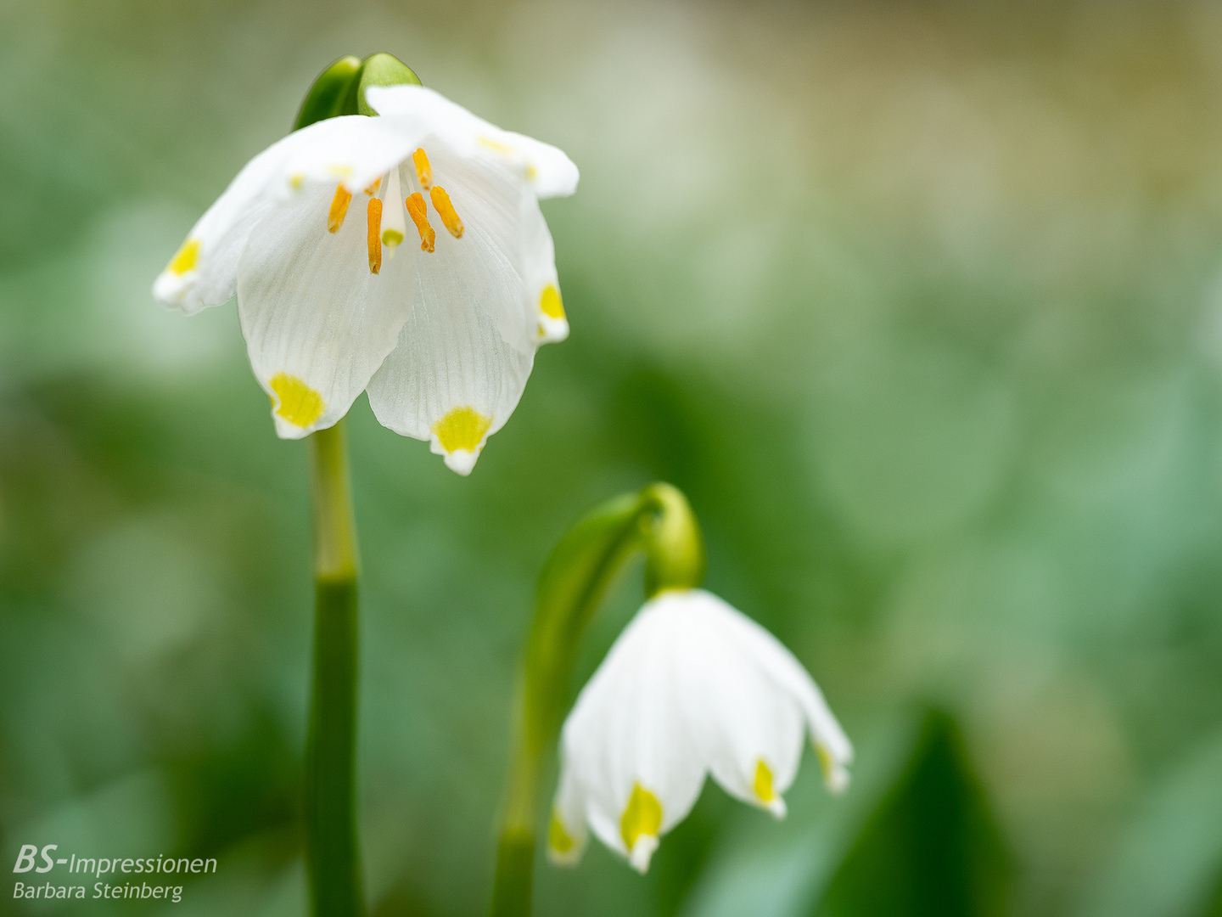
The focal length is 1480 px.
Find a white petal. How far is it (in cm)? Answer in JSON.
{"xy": [462, 316], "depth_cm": 9.8}
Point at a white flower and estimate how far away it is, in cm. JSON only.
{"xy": [380, 288], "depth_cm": 9.8}
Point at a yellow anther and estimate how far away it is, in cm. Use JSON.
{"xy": [374, 235], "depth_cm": 9.8}
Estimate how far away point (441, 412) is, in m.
0.096
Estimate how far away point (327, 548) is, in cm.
10.6
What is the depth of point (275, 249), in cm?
9.4
